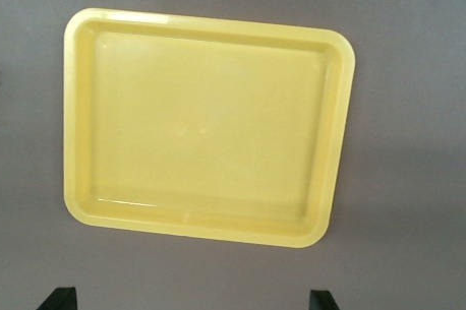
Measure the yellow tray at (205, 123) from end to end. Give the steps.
True span ≈ 33.3 cm
Opposite edges: (65, 112), (341, 141)
Span in the image = √((341 − 65)² + (141 − 112)²) = 278 px
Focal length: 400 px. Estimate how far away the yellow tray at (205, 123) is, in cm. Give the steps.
Depth = focal length × true span / span in the image = 400 × 33.3 / 278 = 47.9 cm
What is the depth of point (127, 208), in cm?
51.8
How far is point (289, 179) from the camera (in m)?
0.506
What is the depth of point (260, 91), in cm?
48.3
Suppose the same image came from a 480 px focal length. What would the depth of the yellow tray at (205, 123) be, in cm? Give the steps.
Depth = focal length × true span / span in the image = 480 × 33.3 / 278 = 57.5 cm
